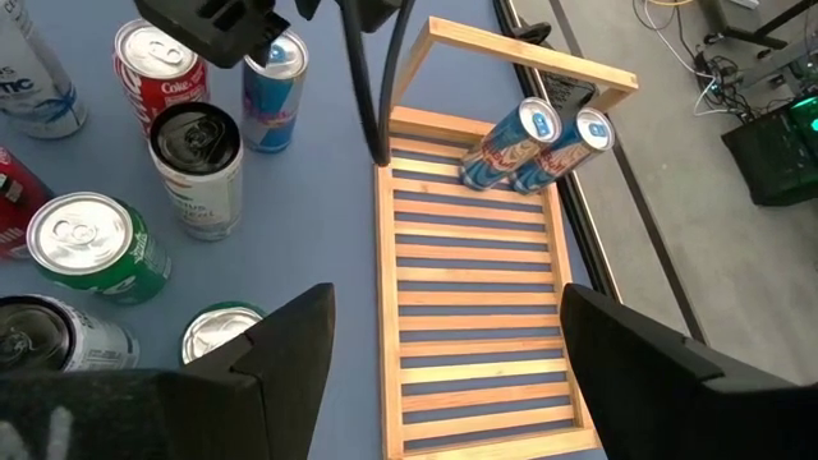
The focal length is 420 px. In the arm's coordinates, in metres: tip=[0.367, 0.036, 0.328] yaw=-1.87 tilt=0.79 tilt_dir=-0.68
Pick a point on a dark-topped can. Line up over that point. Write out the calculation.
Dark-topped can: pixel (55, 339)
Going straight down, the gripper lands at: (307, 364)
Error right in the picture ≈ -0.147 m
Error up in the picture ≈ 0.002 m
Picture right, in the arm's axes = (cos(yaw), sin(yaw)) = (cos(-1.87), sin(-1.87)) = (-0.295, -0.956)
Picture up, in the arm's axes = (-sin(yaw), cos(yaw)) = (0.956, -0.295)
Move = error right * picture right + error up * picture up = -0.147 * (-0.295, -0.956) + 0.002 * (0.956, -0.295) = (0.045, 0.140) m
Target = tip + move = (0.367, 0.036) + (0.045, 0.140) = (0.412, 0.176) m
Distance to move = sqrt(0.045^2 + 0.140^2) = 0.147 m
Lined up before moving (within 0.02 m)? 0.147 >= 0.02, so no
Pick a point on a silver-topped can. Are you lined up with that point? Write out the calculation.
Silver-topped can: pixel (274, 82)
Going straight down, the gripper lands at: (307, 364)
Error right in the picture ≈ -0.063 m
Error up in the picture ≈ 0.213 m
Picture right, in the arm's axes = (cos(yaw), sin(yaw)) = (cos(-1.87), sin(-1.87)) = (-0.295, -0.956)
Picture up, in the arm's axes = (-sin(yaw), cos(yaw)) = (0.956, -0.295)
Move = error right * picture right + error up * picture up = -0.063 * (-0.295, -0.956) + 0.213 * (0.956, -0.295) = (0.222, -0.003) m
Target = tip + move = (0.367, 0.036) + (0.222, -0.003) = (0.589, 0.033) m
Distance to move = sqrt(0.222^2 + (-0.003)^2) = 0.222 m
Lined up (within 0.02 m)? 0.222 >= 0.02, so no
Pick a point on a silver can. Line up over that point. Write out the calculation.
Silver can: pixel (225, 318)
Going straight down, the gripper lands at: (307, 364)
Error right in the picture ≈ -0.069 m
Error up in the picture ≈ 0.021 m
Picture right, in the arm's axes = (cos(yaw), sin(yaw)) = (cos(-1.87), sin(-1.87)) = (-0.295, -0.956)
Picture up, in the arm's axes = (-sin(yaw), cos(yaw)) = (0.956, -0.295)
Move = error right * picture right + error up * picture up = -0.069 * (-0.295, -0.956) + 0.021 * (0.956, -0.295) = (0.040, 0.060) m
Target = tip + move = (0.367, 0.036) + (0.040, 0.060) = (0.407, 0.096) m
Distance to move = sqrt(0.040^2 + 0.060^2) = 0.072 m
Lined up before moving (within 0.02 m)? 0.072 >= 0.02, so no
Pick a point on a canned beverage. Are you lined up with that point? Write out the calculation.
Canned beverage: pixel (97, 254)
Going straight down, the gripper lands at: (307, 364)
Error right in the picture ≈ -0.149 m
Error up in the picture ≈ 0.056 m
Picture right, in the arm's axes = (cos(yaw), sin(yaw)) = (cos(-1.87), sin(-1.87)) = (-0.295, -0.956)
Picture up, in the arm's axes = (-sin(yaw), cos(yaw)) = (0.956, -0.295)
Move = error right * picture right + error up * picture up = -0.149 * (-0.295, -0.956) + 0.056 * (0.956, -0.295) = (0.097, 0.126) m
Target = tip + move = (0.367, 0.036) + (0.097, 0.126) = (0.464, 0.162) m
Distance to move = sqrt(0.097^2 + 0.126^2) = 0.159 m
Lined up (within 0.02 m)? 0.159 >= 0.02, so no
